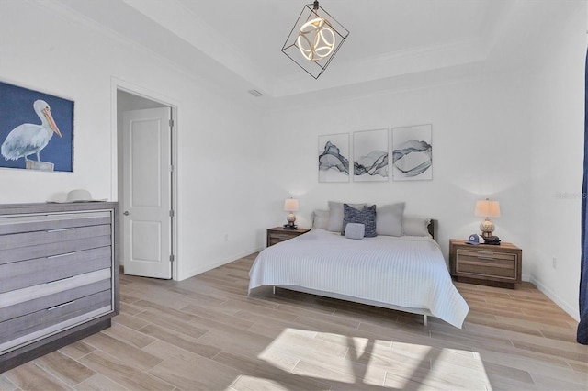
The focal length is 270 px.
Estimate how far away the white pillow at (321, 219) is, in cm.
453.5
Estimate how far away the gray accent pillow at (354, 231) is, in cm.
361.7
